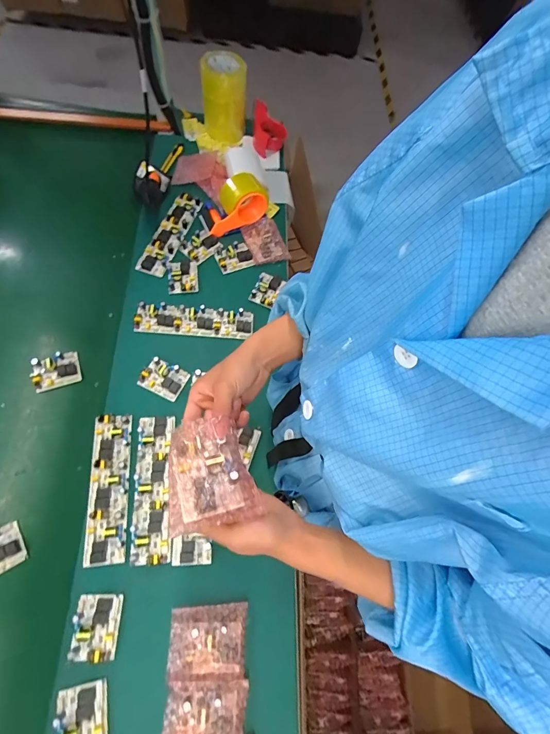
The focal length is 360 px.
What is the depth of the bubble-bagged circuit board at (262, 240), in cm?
85.4
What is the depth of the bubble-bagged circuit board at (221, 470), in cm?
38.0
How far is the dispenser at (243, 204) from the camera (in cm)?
82.9
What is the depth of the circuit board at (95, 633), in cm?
53.5
